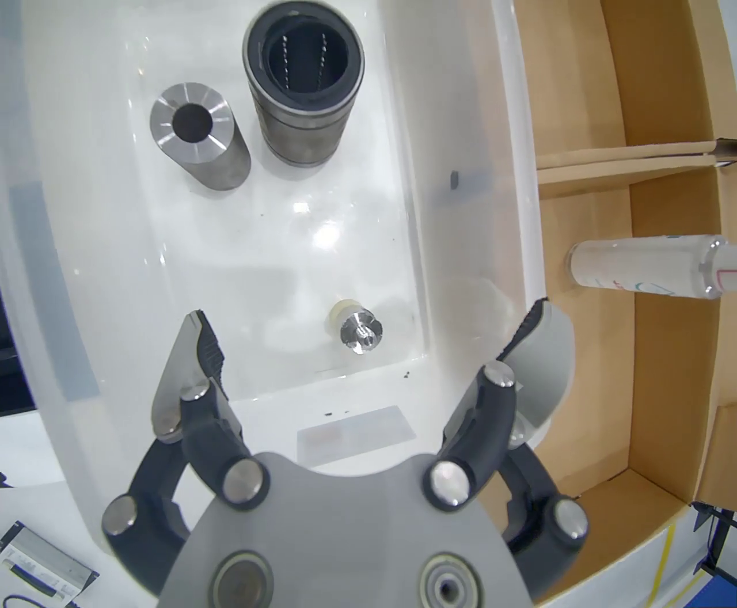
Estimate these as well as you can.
### Where along the depth axis is the white bottle @ column 644, row 269, counting from the camera?
17.5 centimetres

### Looking at this photo, what's the depth of the small metal stud @ column 357, row 329?
17.4 centimetres

### Any idea how far the point at column 71, row 179 is from the steel bushing @ column 199, row 144?
9.7 centimetres

### How far back from the lens is the black linear bearing @ column 303, row 110?
11.5 centimetres

### Is the steel bushing @ column 199, row 144 in excess of 19 centimetres from the lens?
no

